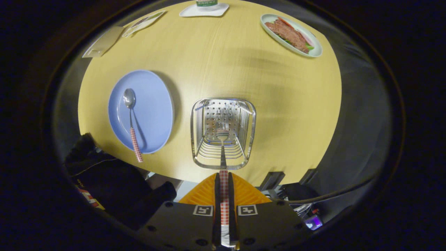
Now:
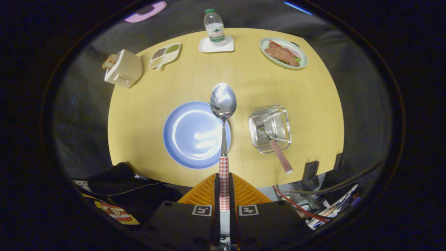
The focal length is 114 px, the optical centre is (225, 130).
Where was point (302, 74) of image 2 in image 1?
[307, 63]
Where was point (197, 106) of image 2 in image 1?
[146, 79]
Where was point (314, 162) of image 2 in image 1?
[279, 173]
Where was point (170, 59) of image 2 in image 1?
[143, 26]
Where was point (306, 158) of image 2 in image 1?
[272, 166]
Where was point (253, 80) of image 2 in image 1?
[231, 51]
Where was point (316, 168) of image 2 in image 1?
[279, 179]
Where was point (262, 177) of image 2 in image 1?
[211, 175]
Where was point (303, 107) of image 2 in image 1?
[292, 104]
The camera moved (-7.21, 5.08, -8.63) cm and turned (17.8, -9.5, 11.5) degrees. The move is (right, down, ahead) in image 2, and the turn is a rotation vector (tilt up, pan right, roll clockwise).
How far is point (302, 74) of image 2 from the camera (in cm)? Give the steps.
In image 1: (307, 63)
Lens distortion: too large to triangulate
Depth ≈ 30.2 cm
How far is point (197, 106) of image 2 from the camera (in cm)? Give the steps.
In image 1: (146, 79)
Lens distortion: too large to triangulate
Depth ≈ 31.9 cm
